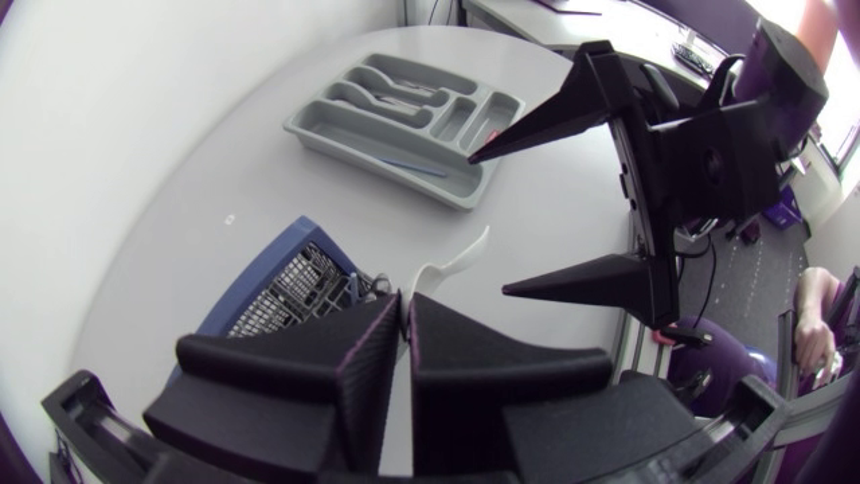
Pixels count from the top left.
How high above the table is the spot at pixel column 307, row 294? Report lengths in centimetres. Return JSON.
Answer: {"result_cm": 12.0}
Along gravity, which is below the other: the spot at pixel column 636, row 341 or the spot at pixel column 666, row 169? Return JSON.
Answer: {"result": "spot at pixel column 636, row 341"}
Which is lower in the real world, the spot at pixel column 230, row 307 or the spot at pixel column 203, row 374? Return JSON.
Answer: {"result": "spot at pixel column 230, row 307"}
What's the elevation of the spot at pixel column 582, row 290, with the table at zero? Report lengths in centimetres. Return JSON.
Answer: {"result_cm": 24.0}
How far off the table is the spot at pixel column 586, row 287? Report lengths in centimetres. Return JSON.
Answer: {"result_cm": 24.1}
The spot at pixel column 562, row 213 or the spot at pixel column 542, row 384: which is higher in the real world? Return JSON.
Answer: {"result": "spot at pixel column 542, row 384"}
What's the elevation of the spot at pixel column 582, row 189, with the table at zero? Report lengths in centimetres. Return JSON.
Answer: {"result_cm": 0.0}
